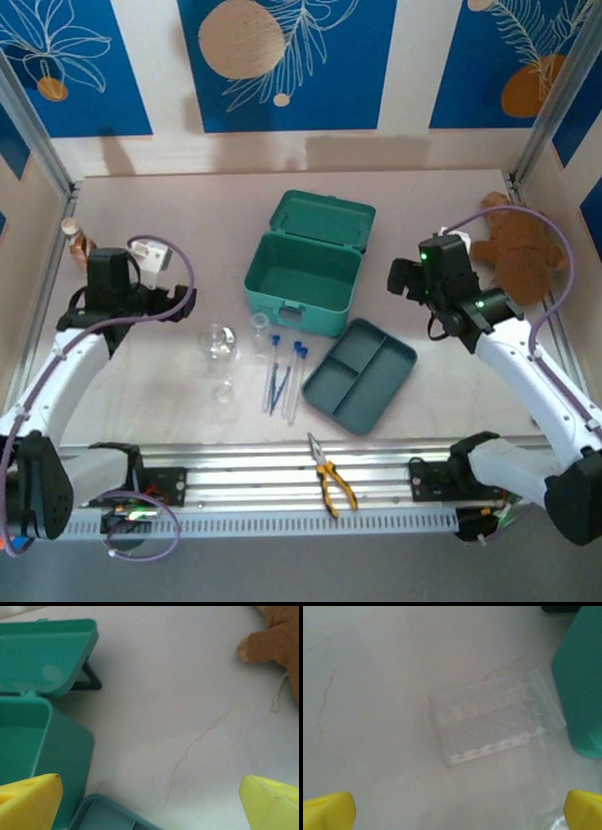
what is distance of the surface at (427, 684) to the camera Around 28.8 cm.
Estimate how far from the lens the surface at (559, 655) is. That's 25.1 cm.
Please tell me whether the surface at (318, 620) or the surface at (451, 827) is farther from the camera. The surface at (318, 620), by depth.
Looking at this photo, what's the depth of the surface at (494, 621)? Looks like 33.0 cm.
